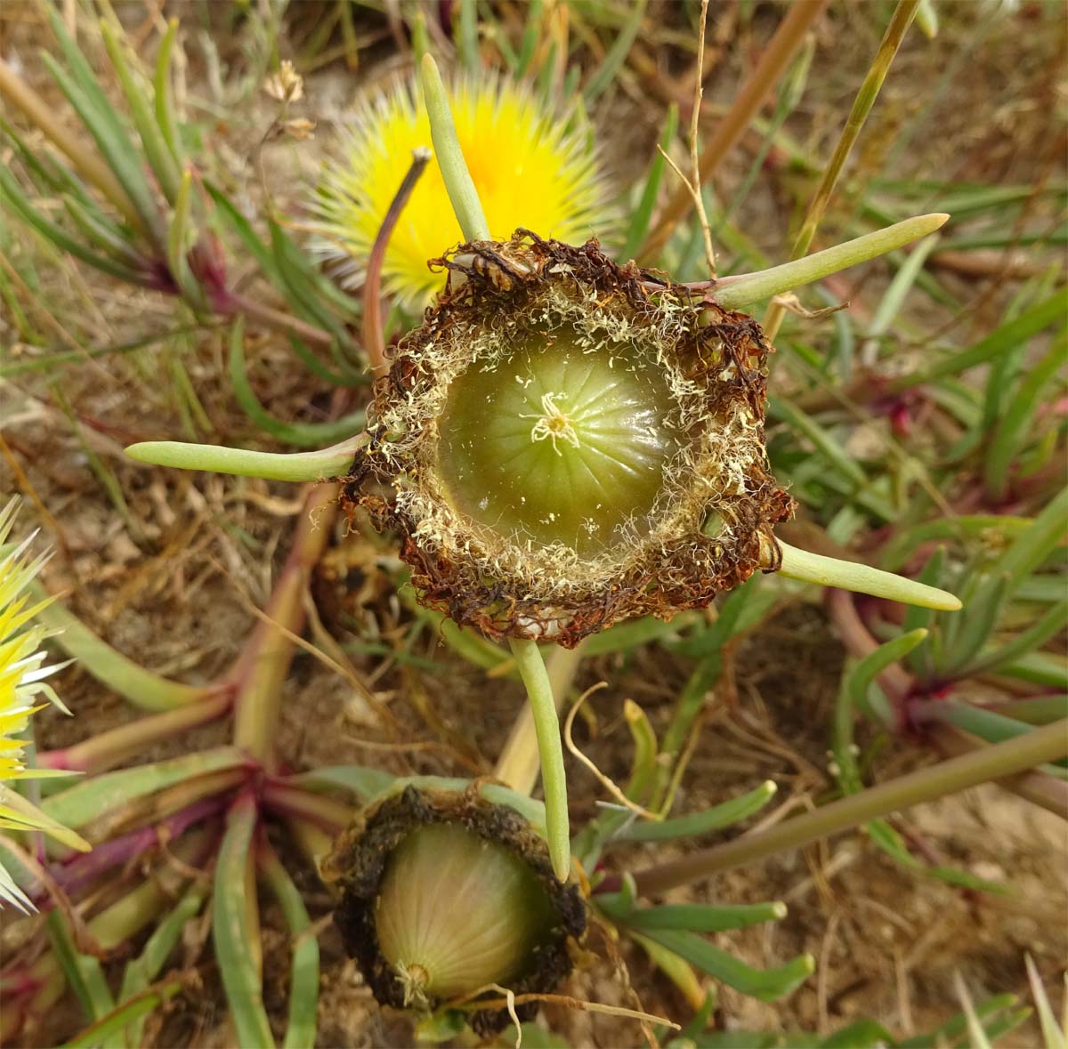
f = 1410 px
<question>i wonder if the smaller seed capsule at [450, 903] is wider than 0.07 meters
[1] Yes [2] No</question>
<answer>[2]</answer>
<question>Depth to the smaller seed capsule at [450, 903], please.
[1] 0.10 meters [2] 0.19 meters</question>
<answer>[2]</answer>
